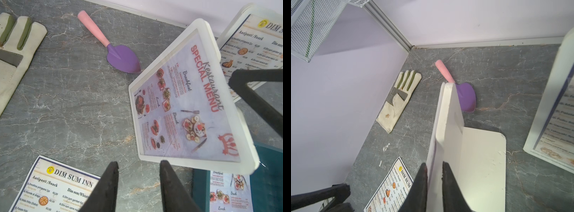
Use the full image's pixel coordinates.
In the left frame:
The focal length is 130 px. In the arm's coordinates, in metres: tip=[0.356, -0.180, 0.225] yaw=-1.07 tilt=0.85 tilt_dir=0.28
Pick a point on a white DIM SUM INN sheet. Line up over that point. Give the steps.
White DIM SUM INN sheet: at (268, 43)
Spot straight below the gripper: (114, 153)
Error right in the image ≈ 0.248 m
Error up in the image ≈ 0.174 m
Image right, in the arm's axes = (cos(yaw), sin(yaw)) = (cos(-1.07), sin(-1.07)) = (0.480, -0.877)
Image up, in the arm's axes = (-sin(yaw), cos(yaw)) = (0.877, 0.480)
Move = error right · image right + error up · image up = 0.248 · (0.480, -0.877) + 0.174 · (0.877, 0.480) = (0.272, -0.134) m
Goal = tip + move = (0.356, -0.180) + (0.272, -0.134) = (0.628, -0.314) m
Length of the move = √(0.272² + (-0.134)²) = 0.303 m
Lined up before the move (within 0.02 m)? 0.303 ≥ 0.02, so no
